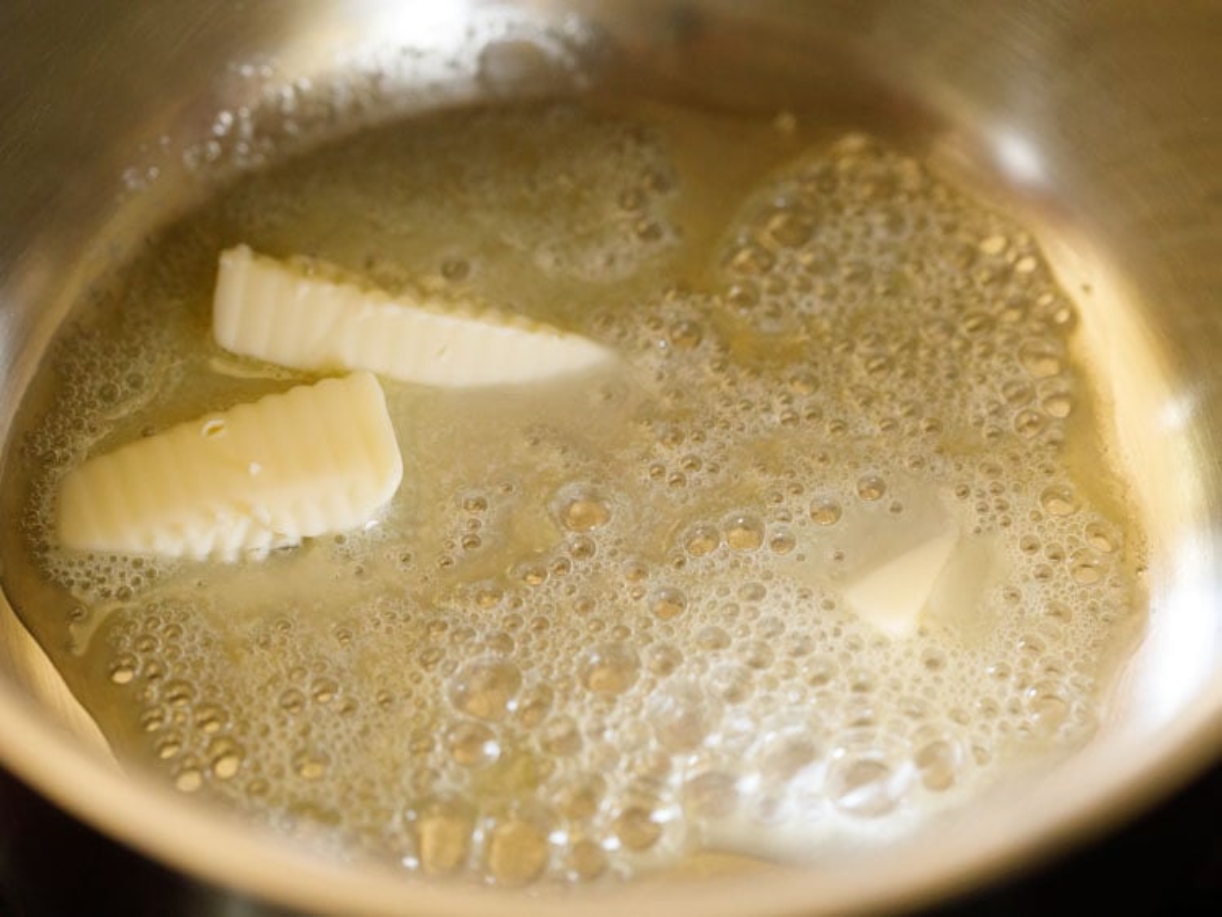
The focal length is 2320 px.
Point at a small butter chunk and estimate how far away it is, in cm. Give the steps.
Pixel: (379, 330)
Edges: (216, 301), (611, 359)
Span in pixels = sqrt((611 - 216)^2 + (359 - 301)^2) = 399 px
Actual span ≈ 5.3 cm
Distance from the camera = focal length * actual span / span in pixels = 2320 * 5.3 / 399 = 30.8 cm
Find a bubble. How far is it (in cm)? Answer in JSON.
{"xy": [867, 777], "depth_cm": 27.3}
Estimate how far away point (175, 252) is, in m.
0.33
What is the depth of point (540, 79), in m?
0.35
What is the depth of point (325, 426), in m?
0.29
